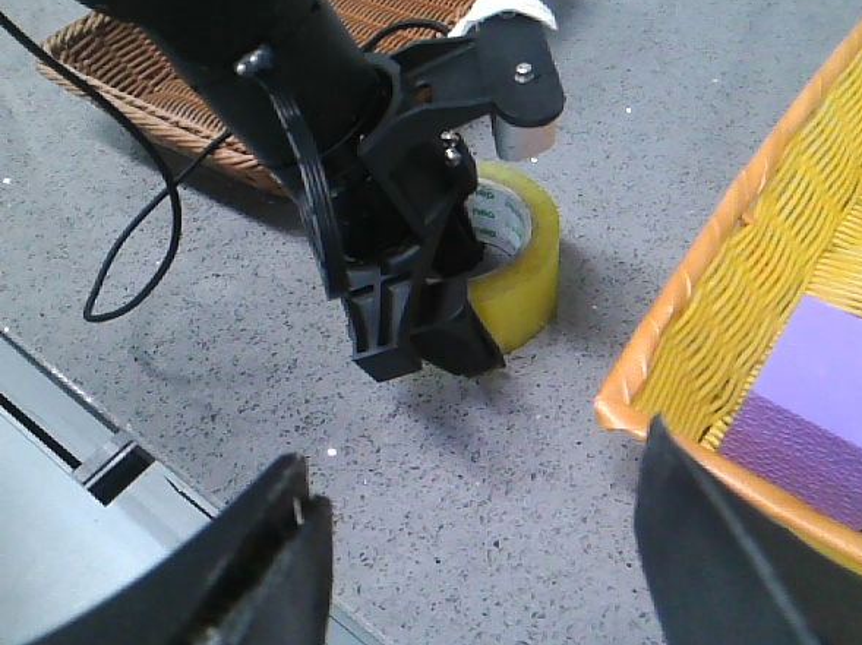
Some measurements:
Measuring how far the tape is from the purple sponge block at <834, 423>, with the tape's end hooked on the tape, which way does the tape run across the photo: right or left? right
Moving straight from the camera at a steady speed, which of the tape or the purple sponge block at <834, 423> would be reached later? the tape
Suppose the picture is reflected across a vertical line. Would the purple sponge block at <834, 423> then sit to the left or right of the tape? left
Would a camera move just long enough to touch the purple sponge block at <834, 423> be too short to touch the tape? yes
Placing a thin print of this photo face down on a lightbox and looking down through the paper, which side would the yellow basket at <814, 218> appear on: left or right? left
